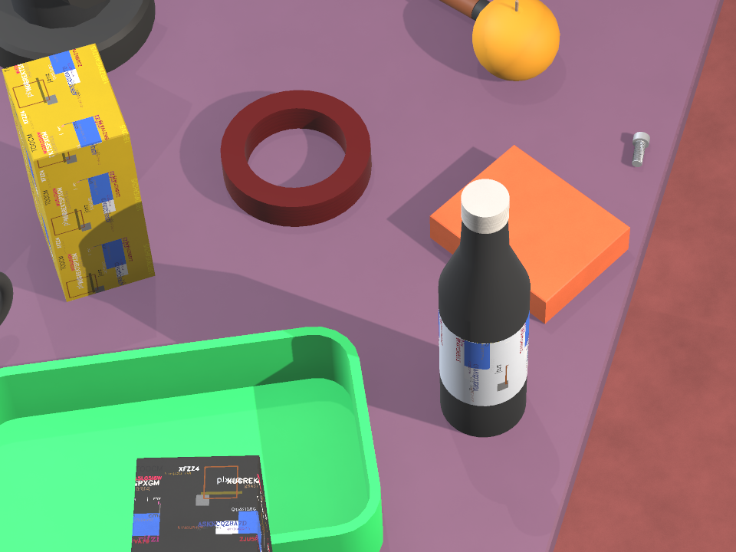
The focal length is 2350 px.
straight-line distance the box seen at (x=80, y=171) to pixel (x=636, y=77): 0.46 m.
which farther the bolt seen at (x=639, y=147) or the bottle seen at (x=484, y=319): The bolt.
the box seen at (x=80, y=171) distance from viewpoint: 1.59 m.
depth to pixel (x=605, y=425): 2.50 m.
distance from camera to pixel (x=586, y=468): 2.47 m.
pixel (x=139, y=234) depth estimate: 1.67 m.
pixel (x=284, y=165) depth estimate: 1.77 m.
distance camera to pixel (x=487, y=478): 1.60 m.
